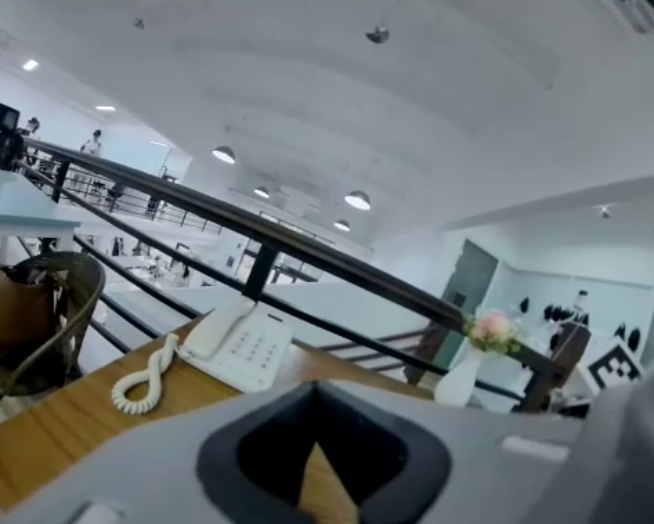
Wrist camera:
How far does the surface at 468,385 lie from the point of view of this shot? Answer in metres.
0.618 meters.

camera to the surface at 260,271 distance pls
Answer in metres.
0.874 meters.

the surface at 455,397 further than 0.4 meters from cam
Yes.

